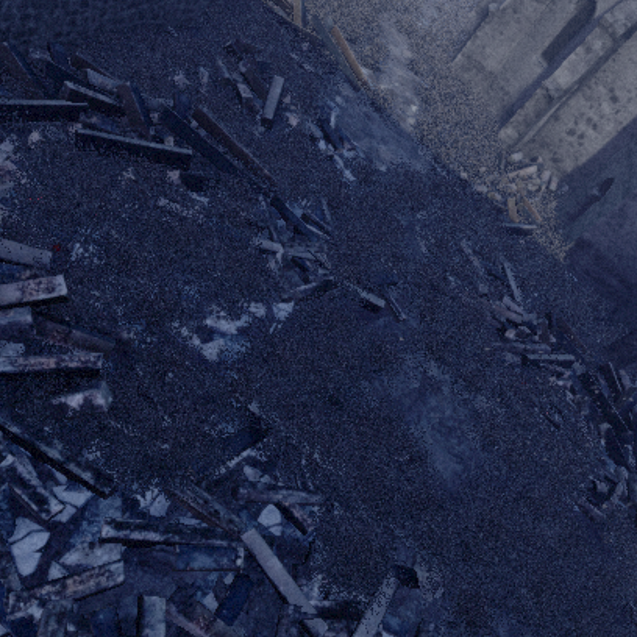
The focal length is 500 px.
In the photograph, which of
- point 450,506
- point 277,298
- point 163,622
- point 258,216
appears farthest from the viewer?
point 258,216

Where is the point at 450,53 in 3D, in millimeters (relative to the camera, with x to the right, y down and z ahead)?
(4699, -9224, 19108)

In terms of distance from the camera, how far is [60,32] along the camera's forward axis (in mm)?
7787

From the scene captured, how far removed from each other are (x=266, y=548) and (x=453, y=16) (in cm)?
2343

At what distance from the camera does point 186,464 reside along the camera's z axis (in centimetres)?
497

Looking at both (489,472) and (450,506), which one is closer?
(450,506)

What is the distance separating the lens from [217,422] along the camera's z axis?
5381mm

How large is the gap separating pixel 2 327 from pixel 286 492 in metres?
3.33

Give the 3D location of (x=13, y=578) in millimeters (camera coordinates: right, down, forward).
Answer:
(-2526, 2155, 3907)

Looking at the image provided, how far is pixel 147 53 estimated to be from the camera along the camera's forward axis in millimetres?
9023

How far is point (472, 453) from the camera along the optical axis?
7.83 metres

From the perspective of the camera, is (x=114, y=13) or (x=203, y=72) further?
(x=203, y=72)

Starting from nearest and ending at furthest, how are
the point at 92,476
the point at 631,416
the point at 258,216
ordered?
the point at 92,476 → the point at 258,216 → the point at 631,416

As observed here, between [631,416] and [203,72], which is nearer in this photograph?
[203,72]

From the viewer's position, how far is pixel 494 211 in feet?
43.0

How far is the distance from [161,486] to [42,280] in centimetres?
244

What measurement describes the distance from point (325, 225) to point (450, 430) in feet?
13.6

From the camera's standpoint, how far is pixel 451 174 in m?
13.6

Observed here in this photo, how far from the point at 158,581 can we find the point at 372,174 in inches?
355

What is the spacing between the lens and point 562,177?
17.0 meters

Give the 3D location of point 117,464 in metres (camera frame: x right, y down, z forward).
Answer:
(-2.00, 1.47, 4.84)

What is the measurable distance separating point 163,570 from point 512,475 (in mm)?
5530

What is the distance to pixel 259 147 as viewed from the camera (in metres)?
9.21
